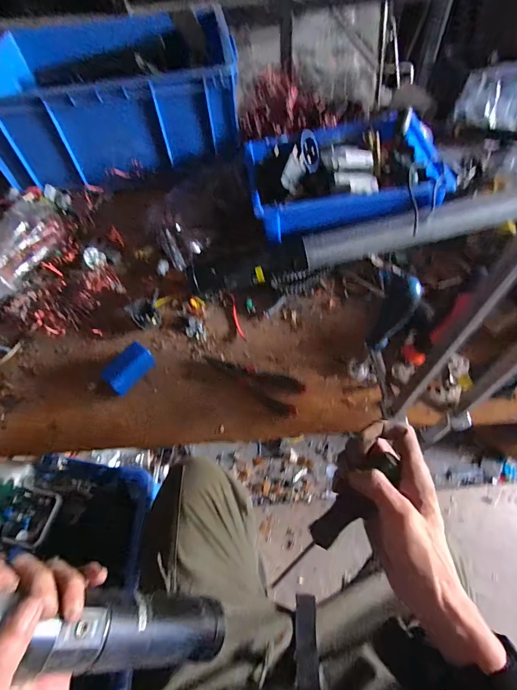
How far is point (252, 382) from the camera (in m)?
0.481
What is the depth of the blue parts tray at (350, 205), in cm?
58.8
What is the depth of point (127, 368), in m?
0.483
